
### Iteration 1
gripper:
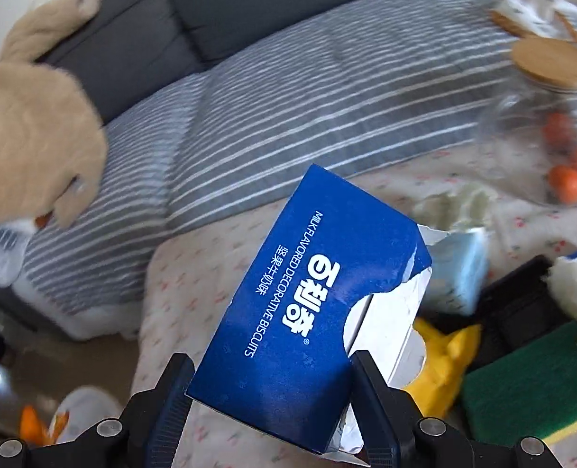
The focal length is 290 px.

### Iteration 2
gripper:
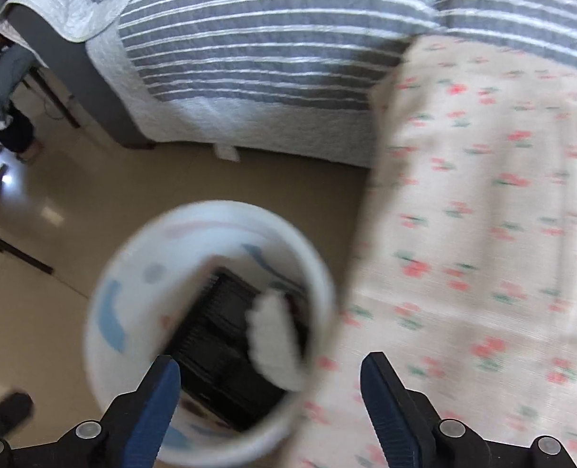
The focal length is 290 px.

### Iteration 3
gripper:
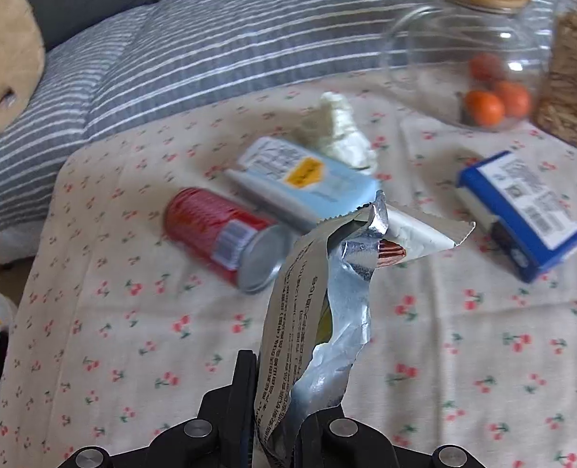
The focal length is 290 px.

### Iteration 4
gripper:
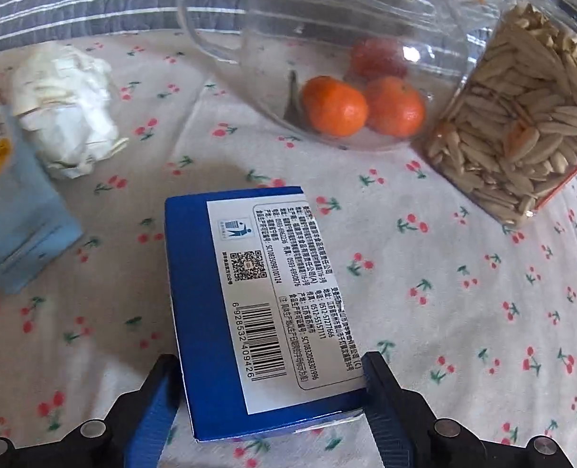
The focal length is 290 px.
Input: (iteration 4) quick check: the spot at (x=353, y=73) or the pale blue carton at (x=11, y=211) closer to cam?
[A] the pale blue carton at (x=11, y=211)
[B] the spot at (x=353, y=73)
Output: [A] the pale blue carton at (x=11, y=211)
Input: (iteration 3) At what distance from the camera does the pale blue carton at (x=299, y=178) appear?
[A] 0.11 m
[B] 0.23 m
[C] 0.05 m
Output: [B] 0.23 m
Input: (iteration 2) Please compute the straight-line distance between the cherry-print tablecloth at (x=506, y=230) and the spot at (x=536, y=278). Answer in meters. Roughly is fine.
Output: 0.03 m
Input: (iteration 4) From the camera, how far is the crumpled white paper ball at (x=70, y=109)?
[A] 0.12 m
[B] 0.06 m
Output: [A] 0.12 m
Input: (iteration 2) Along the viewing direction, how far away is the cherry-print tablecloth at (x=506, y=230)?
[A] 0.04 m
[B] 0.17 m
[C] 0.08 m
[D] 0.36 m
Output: [B] 0.17 m
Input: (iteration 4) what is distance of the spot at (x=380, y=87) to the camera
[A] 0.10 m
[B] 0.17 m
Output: [B] 0.17 m
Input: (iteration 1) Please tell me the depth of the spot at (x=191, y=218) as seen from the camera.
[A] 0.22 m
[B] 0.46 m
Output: [B] 0.46 m
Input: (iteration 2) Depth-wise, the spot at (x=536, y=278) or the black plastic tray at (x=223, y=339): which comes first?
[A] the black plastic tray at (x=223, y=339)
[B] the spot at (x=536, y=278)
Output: [B] the spot at (x=536, y=278)
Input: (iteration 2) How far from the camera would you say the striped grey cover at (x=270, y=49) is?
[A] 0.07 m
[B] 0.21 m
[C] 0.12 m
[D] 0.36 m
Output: [D] 0.36 m
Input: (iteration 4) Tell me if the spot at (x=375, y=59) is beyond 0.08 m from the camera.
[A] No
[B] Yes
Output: [B] Yes
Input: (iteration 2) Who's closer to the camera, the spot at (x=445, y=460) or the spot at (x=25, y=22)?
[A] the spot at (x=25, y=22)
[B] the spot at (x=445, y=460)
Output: [B] the spot at (x=445, y=460)
